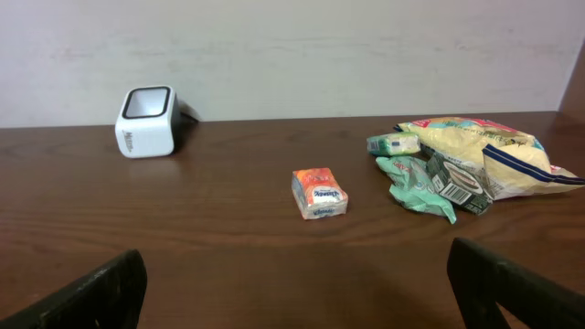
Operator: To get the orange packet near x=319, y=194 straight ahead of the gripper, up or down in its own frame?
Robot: Down
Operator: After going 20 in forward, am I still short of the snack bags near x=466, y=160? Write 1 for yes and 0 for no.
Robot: 0
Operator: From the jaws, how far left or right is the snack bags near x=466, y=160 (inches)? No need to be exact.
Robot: 9 in right
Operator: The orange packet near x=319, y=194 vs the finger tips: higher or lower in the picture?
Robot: Higher
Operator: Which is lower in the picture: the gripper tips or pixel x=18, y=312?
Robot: Pixel x=18, y=312
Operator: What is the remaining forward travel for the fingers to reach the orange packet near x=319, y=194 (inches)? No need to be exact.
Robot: 9 in
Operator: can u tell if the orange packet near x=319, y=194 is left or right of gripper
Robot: Right
